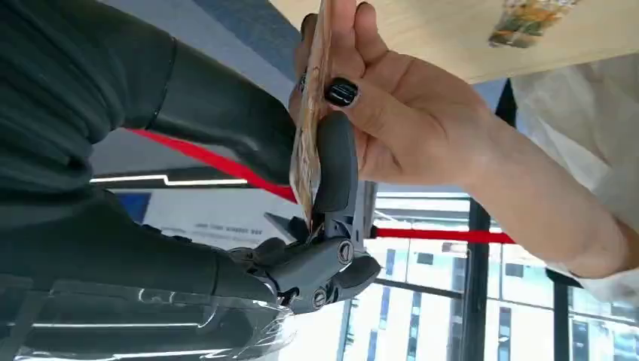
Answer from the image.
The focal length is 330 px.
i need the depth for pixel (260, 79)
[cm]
196.2
